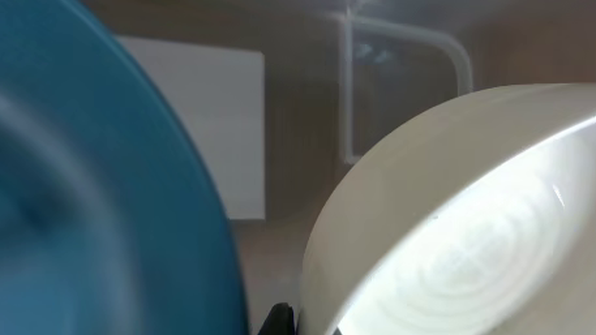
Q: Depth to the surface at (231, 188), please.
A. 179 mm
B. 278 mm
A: A.
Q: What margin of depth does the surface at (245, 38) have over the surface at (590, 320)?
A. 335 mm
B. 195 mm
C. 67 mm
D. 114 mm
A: C.
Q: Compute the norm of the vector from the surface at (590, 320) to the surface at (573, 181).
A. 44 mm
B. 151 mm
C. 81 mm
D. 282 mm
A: A.
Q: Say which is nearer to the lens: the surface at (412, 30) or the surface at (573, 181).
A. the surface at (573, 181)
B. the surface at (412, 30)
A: A.
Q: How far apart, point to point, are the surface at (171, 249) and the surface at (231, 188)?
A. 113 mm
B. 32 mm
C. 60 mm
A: C.
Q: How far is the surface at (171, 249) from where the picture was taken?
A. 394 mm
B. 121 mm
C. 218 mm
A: B.
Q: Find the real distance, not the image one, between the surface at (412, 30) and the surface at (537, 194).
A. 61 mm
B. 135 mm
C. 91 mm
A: B.
